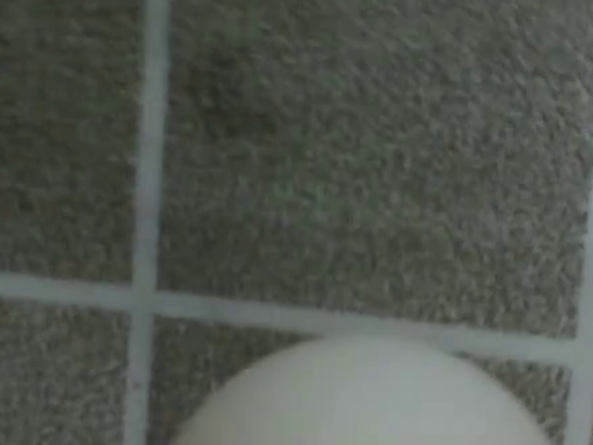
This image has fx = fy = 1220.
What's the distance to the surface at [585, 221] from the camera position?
12.8 cm

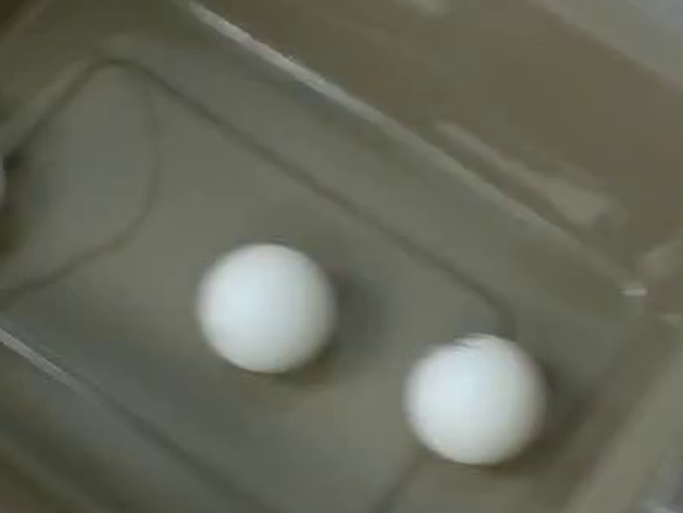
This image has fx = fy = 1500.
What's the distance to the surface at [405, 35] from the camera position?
49.1 cm

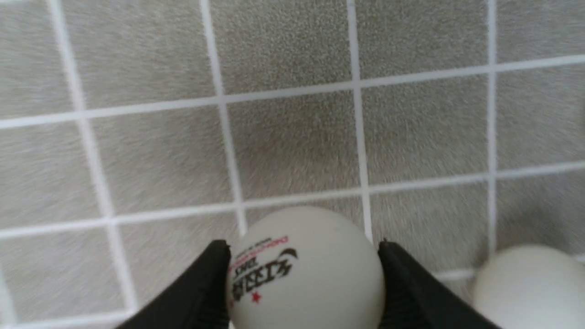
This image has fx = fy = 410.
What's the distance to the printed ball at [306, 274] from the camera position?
8.9 cm

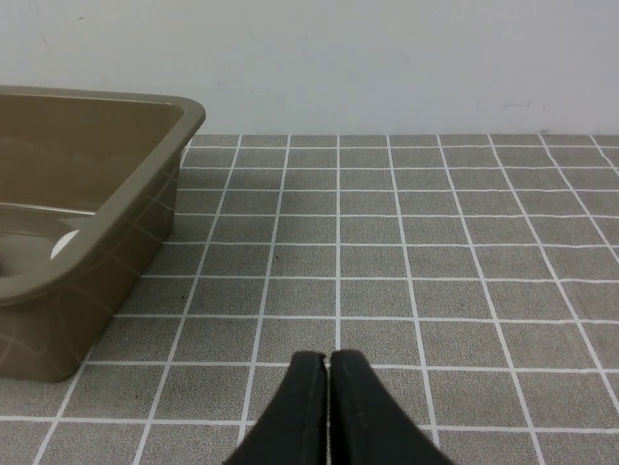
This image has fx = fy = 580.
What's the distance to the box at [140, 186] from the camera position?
31.9 cm

